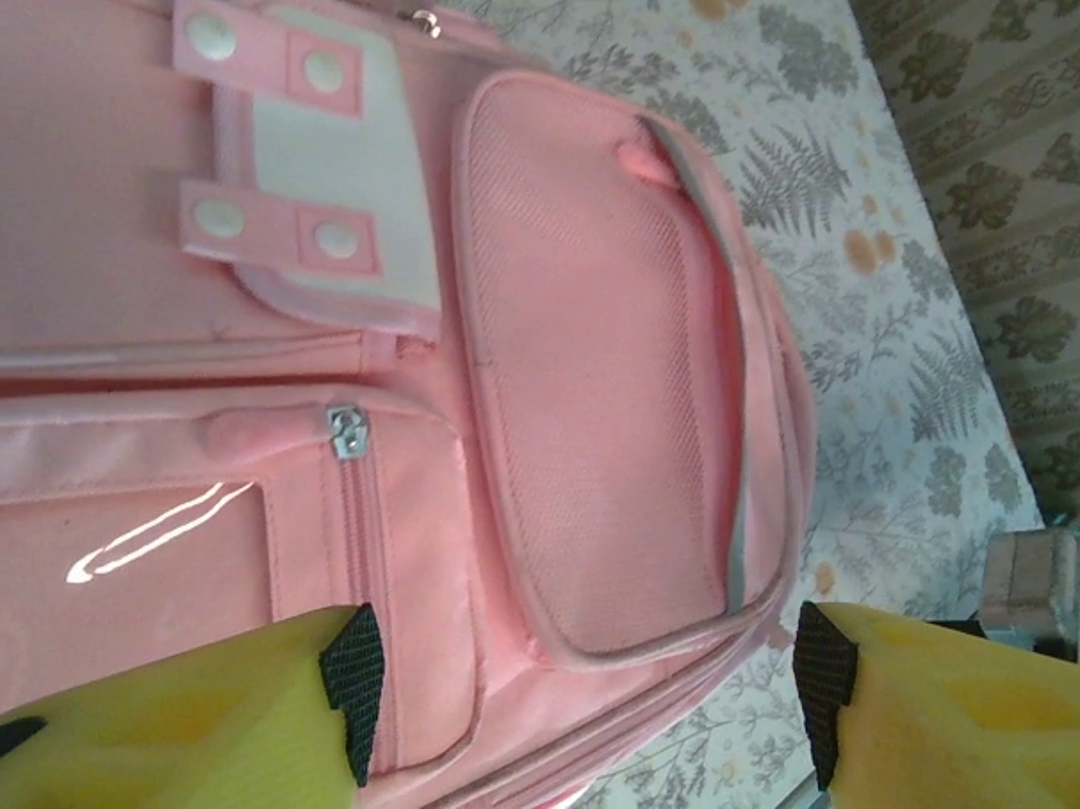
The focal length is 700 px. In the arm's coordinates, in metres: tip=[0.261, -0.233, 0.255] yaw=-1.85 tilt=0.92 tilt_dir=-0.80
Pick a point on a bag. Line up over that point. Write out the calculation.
Bag: at (394, 319)
Where the gripper would land: (348, 621)
Offset right in the image ≈ 0.003 m
Offset up in the image ≈ 0.086 m
Image right, in the arm's axes = (cos(yaw), sin(yaw)) = (cos(-1.85), sin(-1.85)) = (-0.276, -0.961)
Image up, in the arm's axes = (-sin(yaw), cos(yaw)) = (0.961, -0.276)
Move = offset right · image right + offset up · image up = 0.003 · (-0.276, -0.961) + 0.086 · (0.961, -0.276) = (0.082, -0.027) m
New position = tip + move = (0.261, -0.233) + (0.082, -0.027) = (0.343, -0.260) m
Distance to move = √(0.082² + (-0.027)²) = 0.086 m
Lined up already (within 0.02 m)? 0.086 ≥ 0.02, so no
